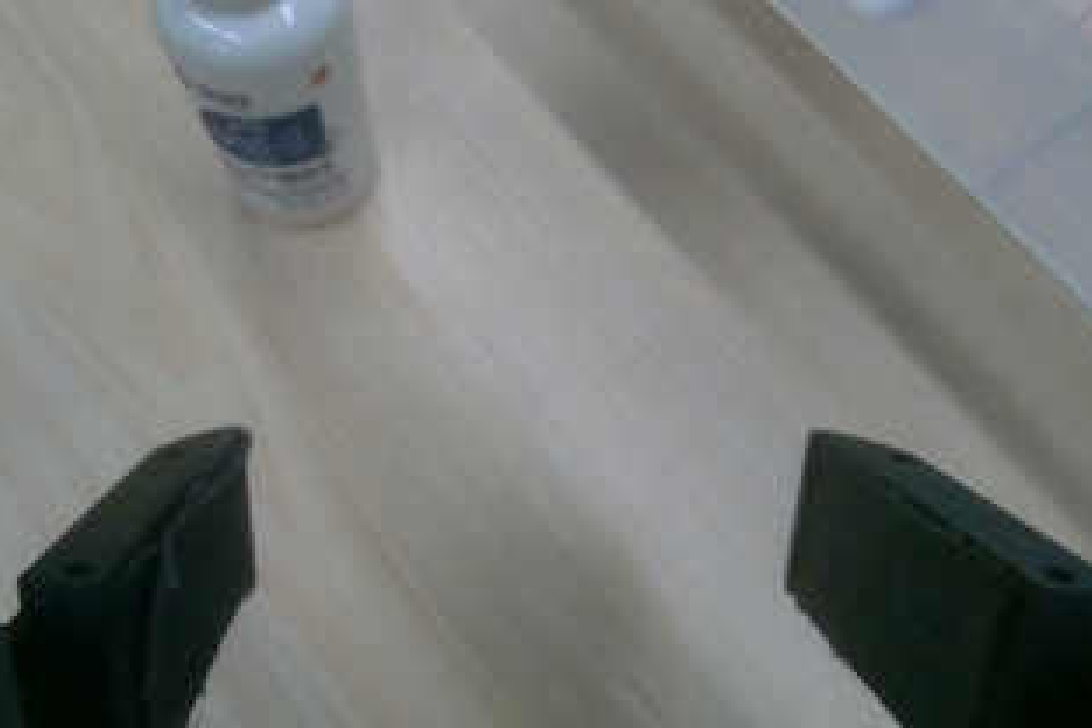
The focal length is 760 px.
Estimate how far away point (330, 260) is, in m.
0.16
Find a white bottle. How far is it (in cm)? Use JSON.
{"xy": [264, 54], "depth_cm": 11.2}
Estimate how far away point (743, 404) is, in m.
0.15
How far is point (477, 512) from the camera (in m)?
0.14
